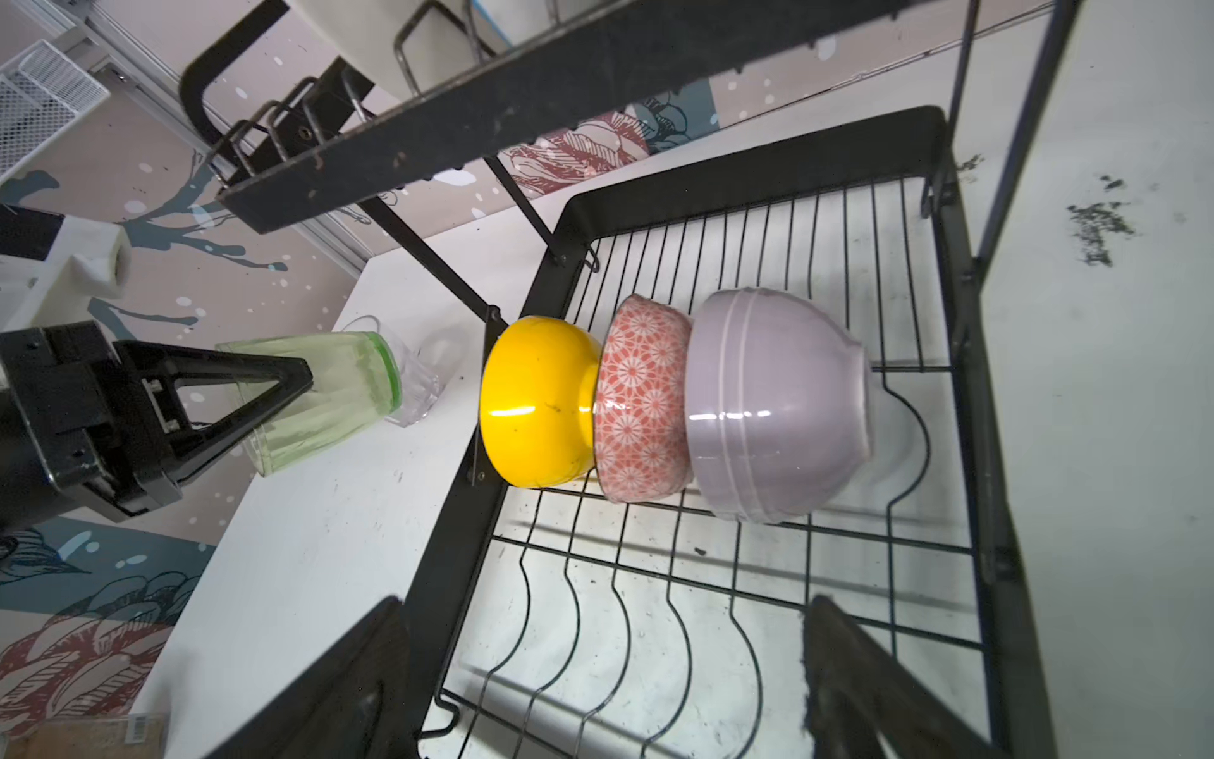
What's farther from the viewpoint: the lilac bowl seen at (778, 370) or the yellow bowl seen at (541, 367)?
yellow bowl

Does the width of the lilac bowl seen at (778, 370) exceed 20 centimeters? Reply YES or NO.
NO

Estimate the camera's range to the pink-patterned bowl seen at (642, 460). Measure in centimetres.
20.8

